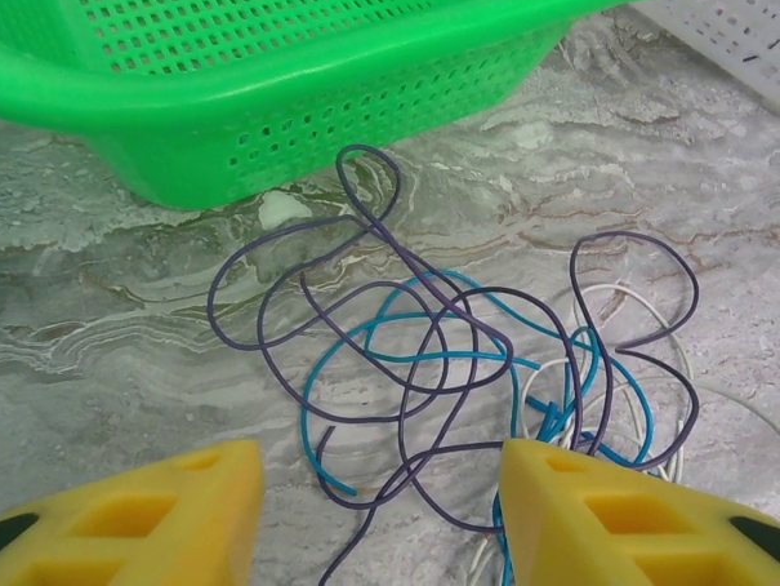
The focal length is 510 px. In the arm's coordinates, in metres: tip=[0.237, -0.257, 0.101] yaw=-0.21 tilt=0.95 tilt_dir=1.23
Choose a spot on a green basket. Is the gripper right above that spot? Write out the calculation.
Green basket: at (219, 83)
Where the gripper would land: (338, 502)
Gap right in the image ≈ -0.038 m
Gap up in the image ≈ 0.077 m
Image right, in the arm's axes = (cos(yaw), sin(yaw)) = (cos(-0.21), sin(-0.21)) = (0.978, -0.208)
Image up, in the arm's axes = (-sin(yaw), cos(yaw)) = (0.208, 0.978)
Move = gap right × image right + gap up × image up = -0.038 × (0.978, -0.208) + 0.077 × (0.208, 0.978) = (-0.021, 0.083) m
New position = tip + move = (0.237, -0.257) + (-0.021, 0.083) = (0.216, -0.174) m
Distance to move = √((-0.021)² + 0.083²) = 0.086 m
Lined up (within 0.02 m)? 0.086 ≥ 0.02, so no
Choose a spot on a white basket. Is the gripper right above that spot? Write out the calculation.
White basket: at (721, 10)
Where the gripper would land: (338, 502)
Gap right in the image ≈ 0.194 m
Gap up in the image ≈ 0.240 m
Image right, in the arm's axes = (cos(yaw), sin(yaw)) = (cos(-0.21), sin(-0.21)) = (0.978, -0.208)
Image up, in the arm's axes = (-sin(yaw), cos(yaw)) = (0.208, 0.978)
Move = gap right × image right + gap up × image up = 0.194 × (0.978, -0.208) + 0.240 × (0.208, 0.978) = (0.240, 0.194) m
New position = tip + move = (0.237, -0.257) + (0.240, 0.194) = (0.477, -0.063) m
Distance to move = √(0.240² + 0.194²) = 0.309 m
Lined up (within 0.02 m)? 0.309 ≥ 0.02, so no
